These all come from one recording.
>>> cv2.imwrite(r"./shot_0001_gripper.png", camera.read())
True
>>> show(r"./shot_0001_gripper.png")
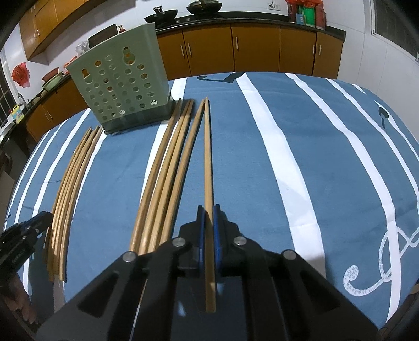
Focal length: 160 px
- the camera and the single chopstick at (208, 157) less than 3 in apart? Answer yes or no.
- No.
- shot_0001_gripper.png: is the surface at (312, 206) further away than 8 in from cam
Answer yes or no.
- No.
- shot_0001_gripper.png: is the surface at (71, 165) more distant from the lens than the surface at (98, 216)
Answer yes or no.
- Yes.
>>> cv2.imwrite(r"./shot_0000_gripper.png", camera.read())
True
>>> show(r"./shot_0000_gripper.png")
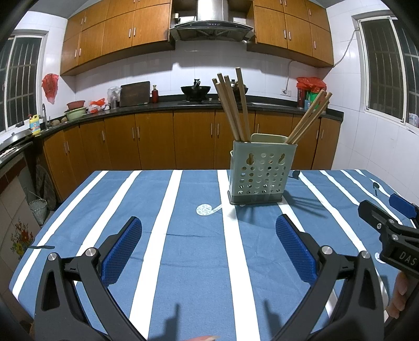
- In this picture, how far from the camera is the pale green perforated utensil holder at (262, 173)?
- 12.5 in.
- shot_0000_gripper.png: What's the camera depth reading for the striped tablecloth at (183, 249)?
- 9.4 in.
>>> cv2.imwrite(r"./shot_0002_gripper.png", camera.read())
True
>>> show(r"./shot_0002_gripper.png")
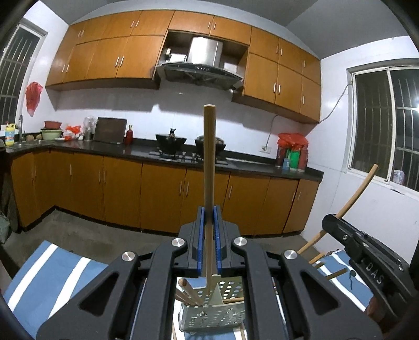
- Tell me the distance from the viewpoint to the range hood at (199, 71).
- 51.4 in.
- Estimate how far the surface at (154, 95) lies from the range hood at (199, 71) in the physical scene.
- 26.2 in.
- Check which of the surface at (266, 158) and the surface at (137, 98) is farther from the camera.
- The surface at (266, 158).
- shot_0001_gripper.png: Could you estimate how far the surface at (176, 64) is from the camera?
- 44.0 in.
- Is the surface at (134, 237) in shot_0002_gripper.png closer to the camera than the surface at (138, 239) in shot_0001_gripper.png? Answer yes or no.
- No.
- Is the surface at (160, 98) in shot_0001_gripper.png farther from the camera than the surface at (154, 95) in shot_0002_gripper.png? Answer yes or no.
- No.
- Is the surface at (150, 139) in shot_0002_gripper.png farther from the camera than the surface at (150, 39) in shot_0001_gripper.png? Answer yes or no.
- Yes.
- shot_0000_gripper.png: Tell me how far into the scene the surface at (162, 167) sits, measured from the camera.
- 63.5 in.
